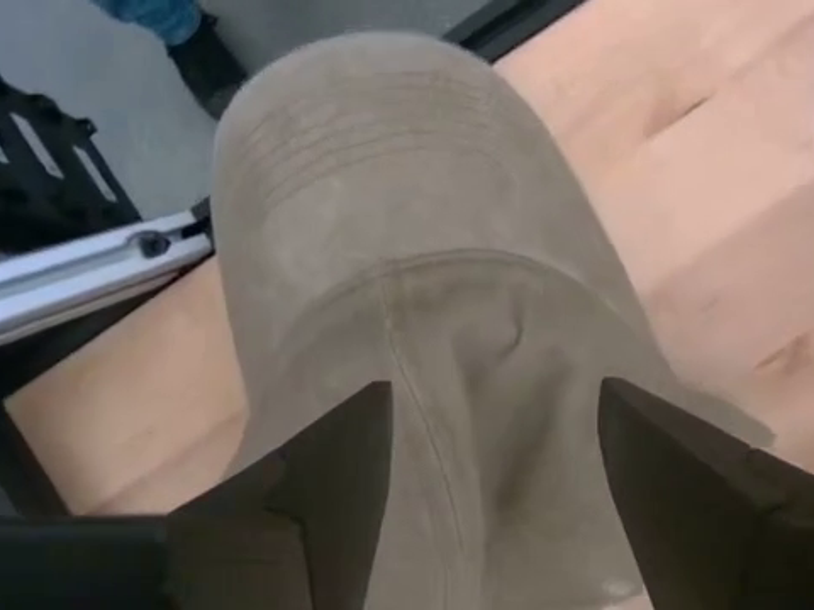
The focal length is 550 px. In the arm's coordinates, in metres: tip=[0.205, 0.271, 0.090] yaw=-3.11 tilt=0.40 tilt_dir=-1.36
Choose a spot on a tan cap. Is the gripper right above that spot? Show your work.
Tan cap: pixel (421, 305)
Spot straight below the gripper: (498, 379)
Error right in the picture ≈ -0.022 m
Error up in the picture ≈ 0.021 m
Picture right, in the arm's axes = (cos(yaw), sin(yaw)) = (cos(-3.11), sin(-3.11)) = (-1.000, -0.032)
Picture up, in the arm's axes = (-sin(yaw), cos(yaw)) = (0.032, -1.000)
Move = error right * picture right + error up * picture up = -0.022 * (-1.000, -0.032) + 0.021 * (0.032, -1.000) = (0.023, -0.020) m
Target = tip + move = (0.205, 0.271) + (0.023, -0.020) = (0.228, 0.251) m
Distance to move = sqrt(0.023^2 + (-0.020)^2) = 0.030 m
Lined up (within 0.02 m)? 0.030 >= 0.02, so no
